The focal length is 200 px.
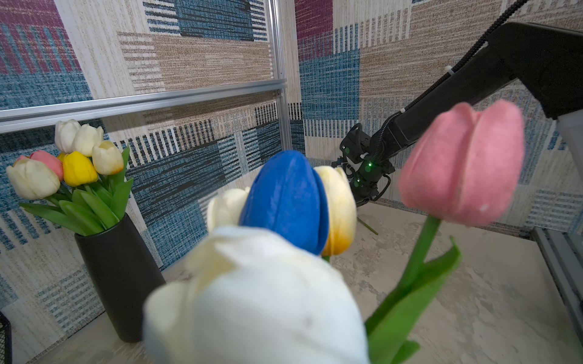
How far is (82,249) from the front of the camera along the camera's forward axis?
0.307 metres

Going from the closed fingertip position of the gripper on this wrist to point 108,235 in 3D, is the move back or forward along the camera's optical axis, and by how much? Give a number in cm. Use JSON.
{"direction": "forward", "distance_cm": 21.9}

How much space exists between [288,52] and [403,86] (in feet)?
1.316

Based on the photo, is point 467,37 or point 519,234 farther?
point 519,234

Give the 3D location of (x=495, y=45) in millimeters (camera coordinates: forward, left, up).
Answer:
(268, -284, 160)

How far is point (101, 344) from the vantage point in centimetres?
37.8

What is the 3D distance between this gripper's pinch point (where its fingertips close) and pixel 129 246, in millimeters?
355

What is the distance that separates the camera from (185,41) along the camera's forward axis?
50.9cm

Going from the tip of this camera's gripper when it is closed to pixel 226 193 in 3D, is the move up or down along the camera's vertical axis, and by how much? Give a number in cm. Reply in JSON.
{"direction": "up", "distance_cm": 4.3}

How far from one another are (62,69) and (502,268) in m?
0.909

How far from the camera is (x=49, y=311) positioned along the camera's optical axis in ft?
1.299

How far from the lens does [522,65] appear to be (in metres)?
0.250

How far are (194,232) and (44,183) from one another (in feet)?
1.319

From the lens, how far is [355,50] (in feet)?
1.980

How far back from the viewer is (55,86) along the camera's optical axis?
35.6 centimetres

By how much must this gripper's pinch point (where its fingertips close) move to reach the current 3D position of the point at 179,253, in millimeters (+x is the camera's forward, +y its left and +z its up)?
(492, 288, -158)

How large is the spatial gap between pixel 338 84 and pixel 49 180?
2.275 ft

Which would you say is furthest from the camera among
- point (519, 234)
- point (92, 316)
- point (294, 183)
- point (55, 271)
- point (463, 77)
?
point (519, 234)

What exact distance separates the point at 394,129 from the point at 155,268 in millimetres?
536

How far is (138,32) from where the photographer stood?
17.05 inches

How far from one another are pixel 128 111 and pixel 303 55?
553 mm

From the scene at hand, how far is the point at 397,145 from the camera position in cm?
41.5

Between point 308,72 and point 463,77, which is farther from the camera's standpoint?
point 308,72

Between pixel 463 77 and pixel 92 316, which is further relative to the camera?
pixel 92 316

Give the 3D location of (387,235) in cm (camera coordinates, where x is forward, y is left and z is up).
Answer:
(53.9, -28.3, -14.7)

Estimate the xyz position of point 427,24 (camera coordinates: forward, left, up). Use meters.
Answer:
(0.491, -0.356, 0.341)

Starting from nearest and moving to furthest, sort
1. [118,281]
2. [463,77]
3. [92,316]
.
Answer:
[463,77], [118,281], [92,316]
